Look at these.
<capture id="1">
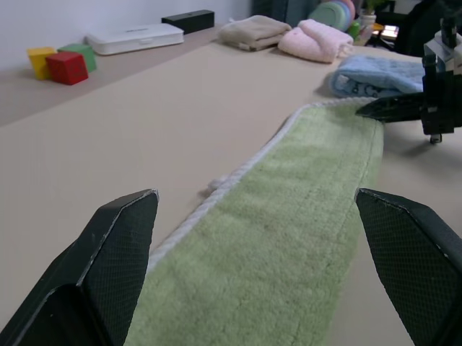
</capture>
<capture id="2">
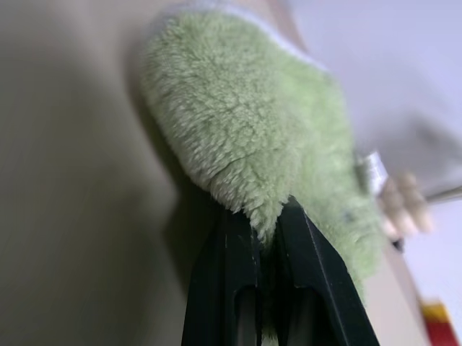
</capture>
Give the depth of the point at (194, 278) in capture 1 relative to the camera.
About 0.186 metres.
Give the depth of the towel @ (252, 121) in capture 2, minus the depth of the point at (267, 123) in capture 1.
-0.288 metres.
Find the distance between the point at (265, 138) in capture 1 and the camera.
About 0.336 metres.
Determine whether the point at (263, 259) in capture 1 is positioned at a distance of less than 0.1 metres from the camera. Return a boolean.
False
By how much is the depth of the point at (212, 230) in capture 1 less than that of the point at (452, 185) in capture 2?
0.321 metres.
